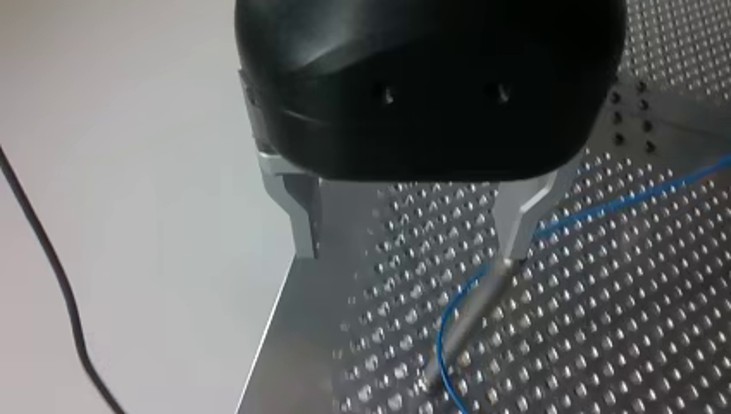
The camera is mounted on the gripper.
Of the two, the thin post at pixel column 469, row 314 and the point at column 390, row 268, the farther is the point at column 390, row 268.
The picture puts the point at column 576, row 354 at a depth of 36.9 cm.
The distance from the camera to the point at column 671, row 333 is 38.9 cm.
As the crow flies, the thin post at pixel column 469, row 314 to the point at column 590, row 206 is 24.2 cm.
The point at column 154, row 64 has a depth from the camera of 48.3 cm.
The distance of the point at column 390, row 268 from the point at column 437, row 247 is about 4.3 cm.
